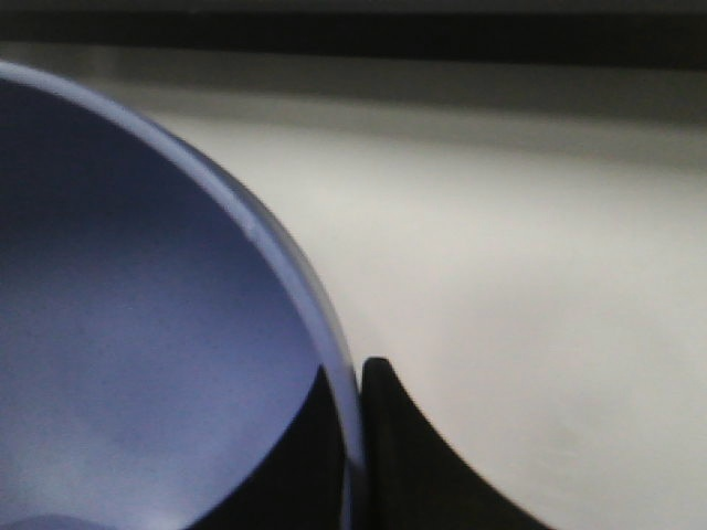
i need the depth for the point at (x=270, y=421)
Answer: 14.1cm
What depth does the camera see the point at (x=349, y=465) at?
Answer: 9.2cm
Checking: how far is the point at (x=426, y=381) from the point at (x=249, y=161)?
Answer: 20.2cm
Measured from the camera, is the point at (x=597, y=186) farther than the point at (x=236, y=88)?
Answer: no
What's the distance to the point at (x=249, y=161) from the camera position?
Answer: 38.8cm
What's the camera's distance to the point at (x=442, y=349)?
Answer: 37.2cm
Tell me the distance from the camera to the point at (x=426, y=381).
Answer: 38.3cm
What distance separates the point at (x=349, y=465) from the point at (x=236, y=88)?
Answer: 33.1cm
